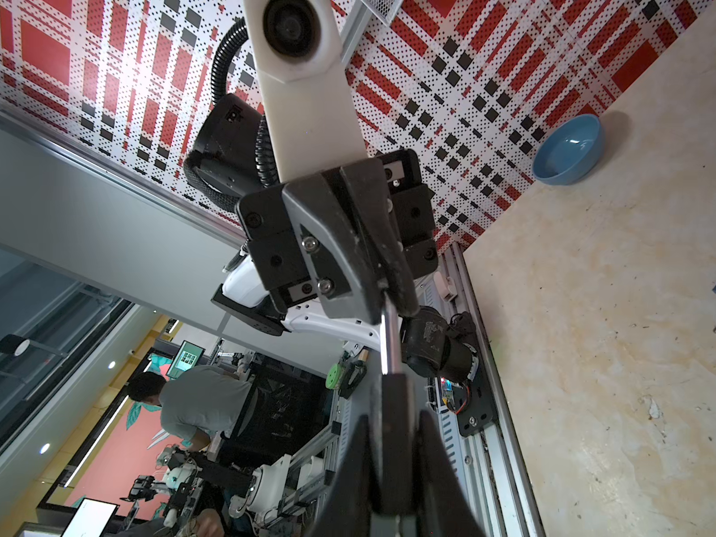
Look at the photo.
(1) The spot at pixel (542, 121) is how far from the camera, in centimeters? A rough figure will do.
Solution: 55 centimeters.
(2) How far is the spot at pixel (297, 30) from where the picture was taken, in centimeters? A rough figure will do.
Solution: 12 centimeters.
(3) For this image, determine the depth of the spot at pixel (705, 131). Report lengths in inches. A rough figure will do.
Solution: 13 inches.
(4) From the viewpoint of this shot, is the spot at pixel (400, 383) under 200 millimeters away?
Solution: Yes.
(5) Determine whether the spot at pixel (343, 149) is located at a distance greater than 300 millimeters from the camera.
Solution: No.
